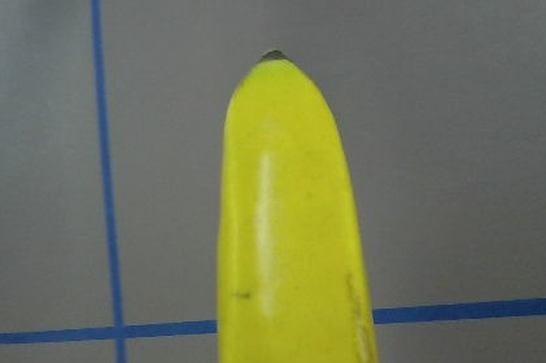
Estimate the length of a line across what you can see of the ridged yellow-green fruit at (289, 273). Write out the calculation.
Physical size ≈ 3.7 cm
Edges: (220, 275), (365, 272)
Size in pixels = sqrt((365 - 220)^2 + (275 - 272)^2) = 145 px
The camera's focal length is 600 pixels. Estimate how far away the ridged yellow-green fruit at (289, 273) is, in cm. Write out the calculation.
Depth = focal length * physical size / size in pixels = 600 * 3.7 / 145 = 15.3 cm
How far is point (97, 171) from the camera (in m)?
0.52
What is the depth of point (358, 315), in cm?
14.5
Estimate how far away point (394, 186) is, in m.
0.41
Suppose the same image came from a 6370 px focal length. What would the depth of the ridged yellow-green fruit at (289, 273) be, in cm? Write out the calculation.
Depth = focal length * physical size / size in pixels = 6370 * 3.7 / 145 = 162.5 cm
